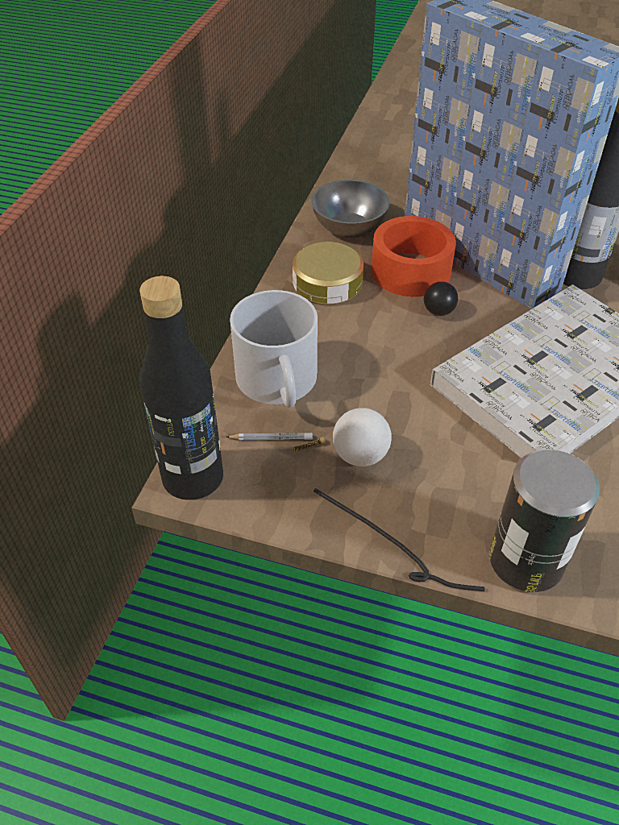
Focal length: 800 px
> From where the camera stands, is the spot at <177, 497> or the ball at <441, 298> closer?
the spot at <177, 497>
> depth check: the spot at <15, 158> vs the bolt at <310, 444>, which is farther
the spot at <15, 158>
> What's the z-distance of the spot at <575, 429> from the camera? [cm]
about 78.2 cm
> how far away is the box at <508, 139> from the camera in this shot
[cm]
about 84.2 cm
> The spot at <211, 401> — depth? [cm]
about 68.8 cm
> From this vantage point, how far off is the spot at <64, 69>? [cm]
about 290.0 cm
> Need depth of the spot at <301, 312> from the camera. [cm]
about 84.3 cm
